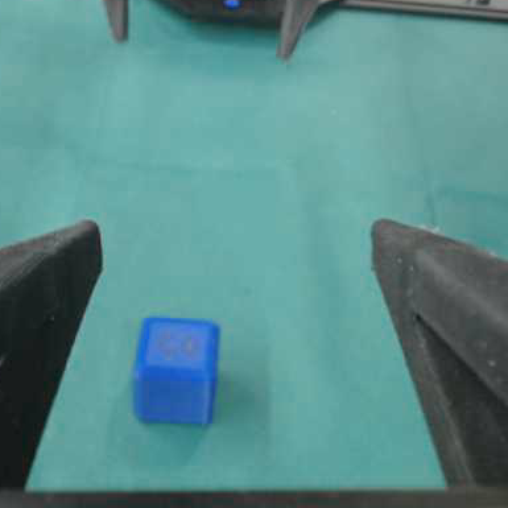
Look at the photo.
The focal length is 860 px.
Give me the depth of the blue block near (177, 362).
Answer: Somewhere near 0.401 m.
How broad is the blue block near (177, 362)?
Answer: I'd put it at 0.038 m.
